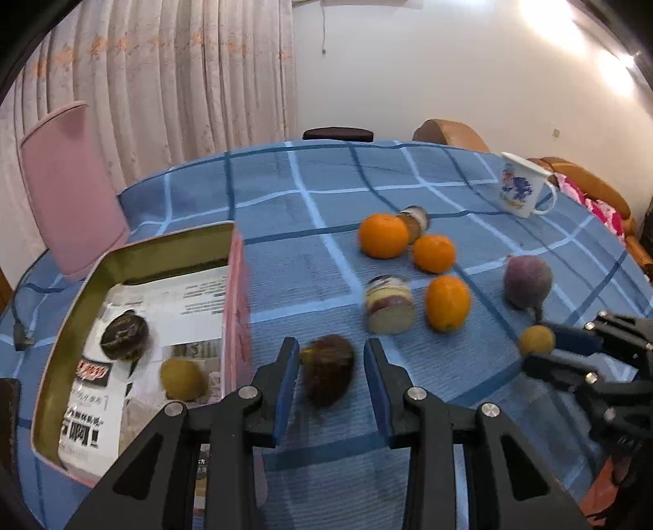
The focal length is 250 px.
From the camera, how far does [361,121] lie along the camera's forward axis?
2.172 m

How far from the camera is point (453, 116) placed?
1913mm

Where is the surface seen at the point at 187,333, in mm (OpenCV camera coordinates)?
(-106, 39, 163)

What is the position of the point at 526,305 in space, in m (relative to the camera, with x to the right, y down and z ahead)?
(0.170, 0.021, 0.167)

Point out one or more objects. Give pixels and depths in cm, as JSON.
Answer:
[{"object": "pink tin", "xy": [236, 294], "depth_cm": 14.3}, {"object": "blue checked worktop", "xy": [310, 269], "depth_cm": 22.0}, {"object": "dark brown fruit", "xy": [329, 369], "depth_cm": 11.1}]

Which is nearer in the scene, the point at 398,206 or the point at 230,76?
the point at 398,206

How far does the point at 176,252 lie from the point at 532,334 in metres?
0.284

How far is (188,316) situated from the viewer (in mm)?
175

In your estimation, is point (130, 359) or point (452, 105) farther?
point (452, 105)

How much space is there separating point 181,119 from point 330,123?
1707 millimetres

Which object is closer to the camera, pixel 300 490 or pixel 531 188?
pixel 300 490

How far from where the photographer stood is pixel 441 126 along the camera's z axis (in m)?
1.199

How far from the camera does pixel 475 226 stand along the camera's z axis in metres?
0.281

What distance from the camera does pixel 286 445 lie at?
0.368 feet

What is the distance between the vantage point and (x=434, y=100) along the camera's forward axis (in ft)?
6.082

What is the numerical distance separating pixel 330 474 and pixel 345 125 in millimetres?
2729

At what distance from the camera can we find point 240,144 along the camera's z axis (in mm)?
1486

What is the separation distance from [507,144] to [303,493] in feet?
10.128
